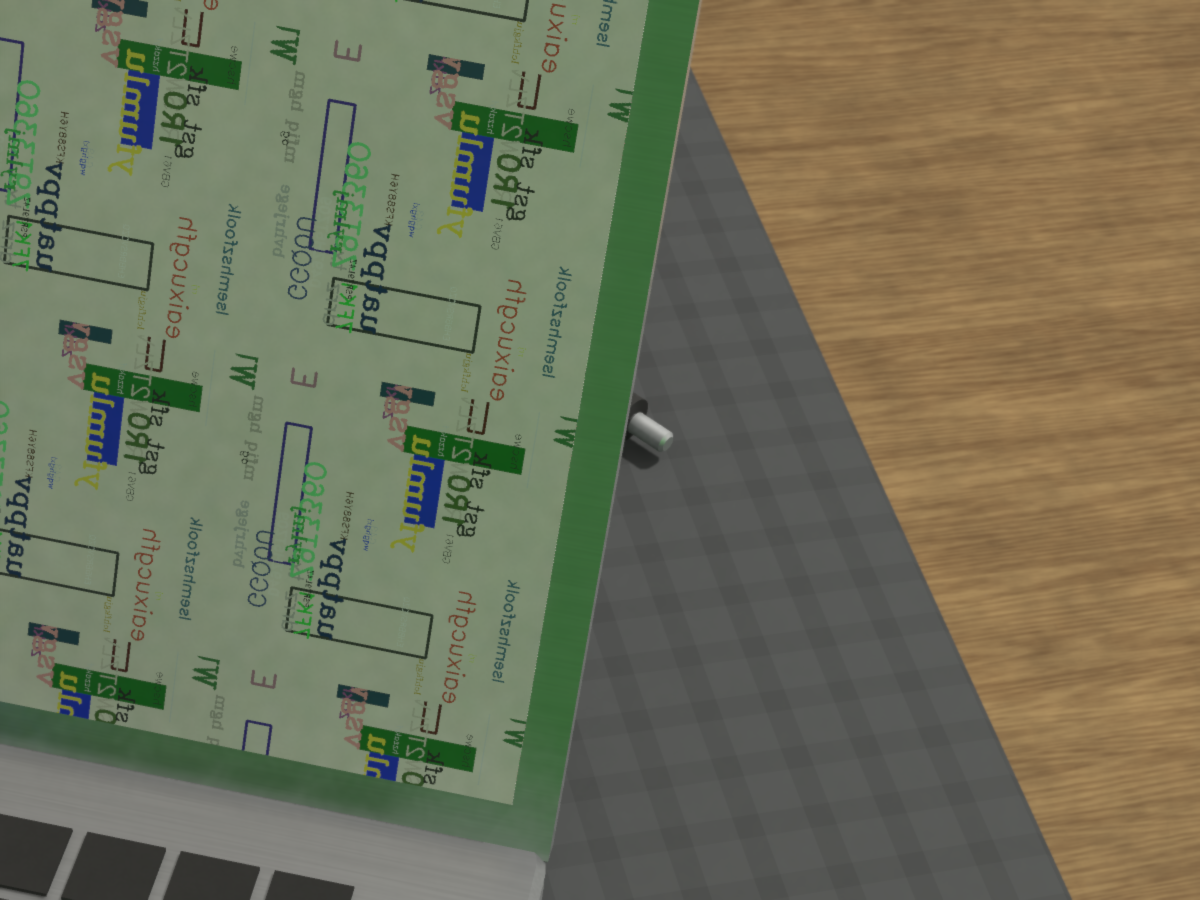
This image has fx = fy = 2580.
Prompt: What's the depth of the spot at pixel column 444, row 119 in this frame in centimetres? Round it. Say it as you would aloud.
Response: forty-seven centimetres

Prompt: What's the depth of the spot at pixel column 340, row 486 in this frame in centimetres? Round it. Say it as you would aloud.
Response: fifty centimetres

Prompt: What's the depth of the spot at pixel column 1117, row 584 in this frame in centimetres? Round it. Say it as you would aloud.
Response: one hundred eighty-six centimetres

Prompt: What's the depth of the spot at pixel column 1129, row 323 in this frame in centimetres? Round it. Say it as you would aloud.
Response: two hundred six centimetres

Prompt: What's the depth of the spot at pixel column 653, row 379 in this frame in centimetres? Round it. Say it as you would aloud.
Response: sixty-four centimetres

Prompt: What's the depth of the spot at pixel column 338, row 716 in this frame in centimetres? Round it. Say it as you would aloud.
Response: fifty-one centimetres

Prompt: Tell me the distance from the camera to the spot at pixel column 318, row 804. Measure in centimetres. Round it. Say it as you would aloud.
Response: fifty-two centimetres

Prompt: how far the spot at pixel column 338, row 716 from the spot at pixel column 653, row 379
Measure in centimetres. Round it. Say it as you would aloud.
Response: sixteen centimetres

